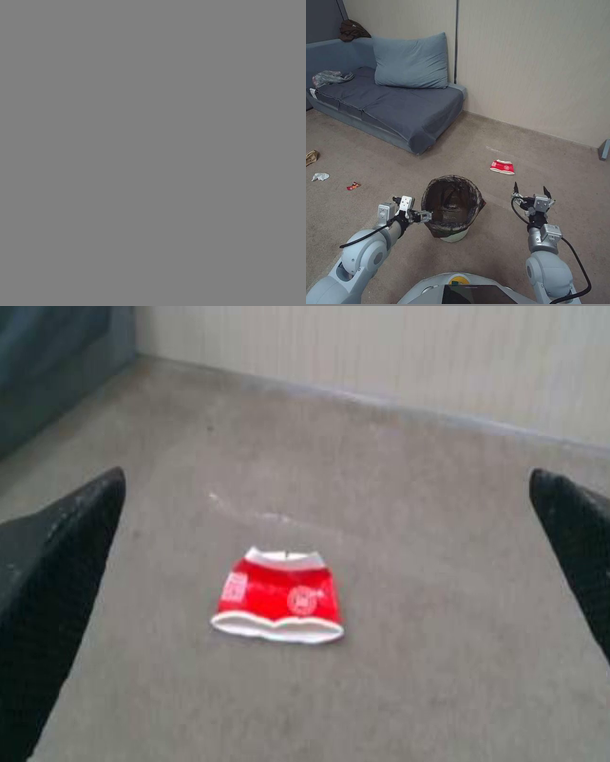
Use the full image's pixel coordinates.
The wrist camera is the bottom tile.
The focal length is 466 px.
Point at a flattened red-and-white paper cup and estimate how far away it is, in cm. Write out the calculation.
Pixel: (279, 597)
Opposite edges: (223, 590), (338, 599)
Apparent size = √((338 − 223)² + (599 − 590)²) = 115 px
Physical size ≈ 15.6 cm
Depth = focal length × physical size / apparent size = 466 × 15.6 / 115 = 63.2 cm
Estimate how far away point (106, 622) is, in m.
0.60
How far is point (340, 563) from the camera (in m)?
0.70
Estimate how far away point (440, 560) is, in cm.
72.0
